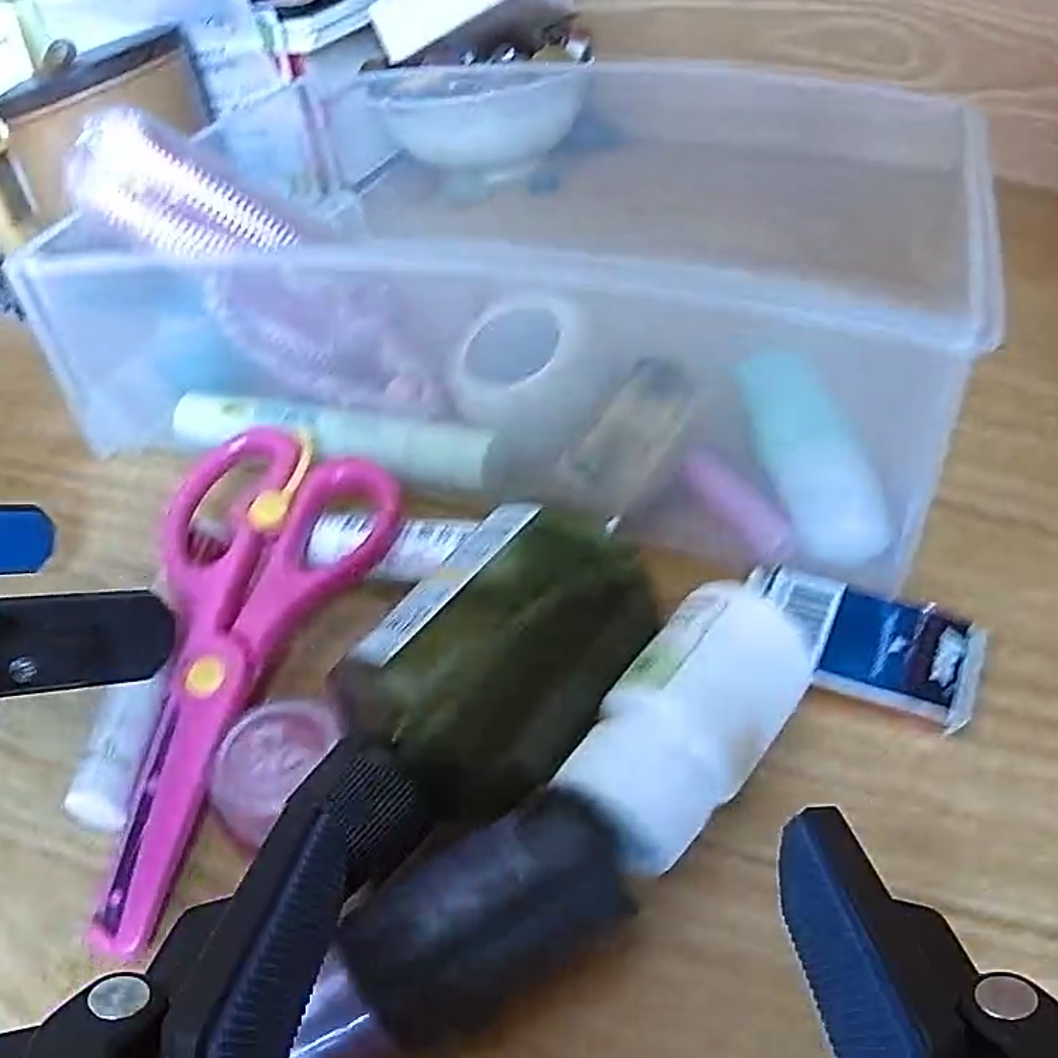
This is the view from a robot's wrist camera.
Query: If a divider is placed between the white bottle at (x=716, y=683) and the scissors, on which side of it in the image does the scissors end up, left or right?
Result: left
Query: If a zoomed-in crop is centered on the green bottle at (x=489, y=671) and I want it on the scissors instead, which way do I slide the crop, left or right?
Result: left
Query: Scanning the image left to right, which of the white bottle at (x=716, y=683) or the green bottle at (x=489, y=671) would the arm reach last?
Result: the white bottle
